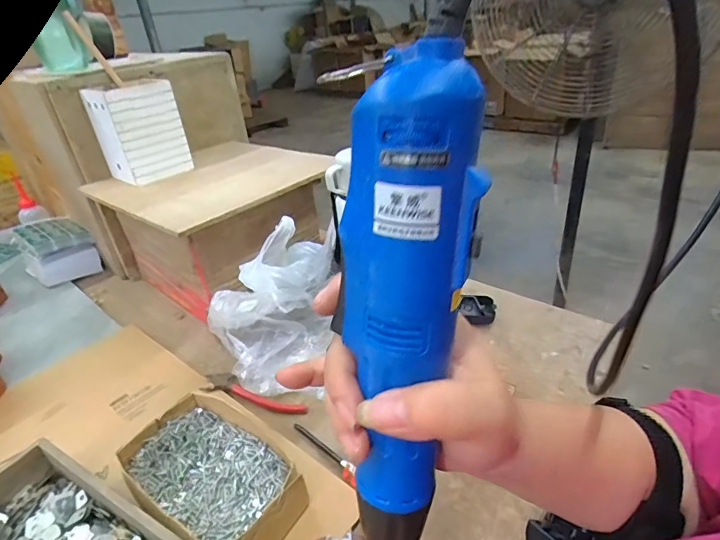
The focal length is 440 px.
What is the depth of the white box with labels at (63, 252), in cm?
88.9
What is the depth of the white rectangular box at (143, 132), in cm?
74.1
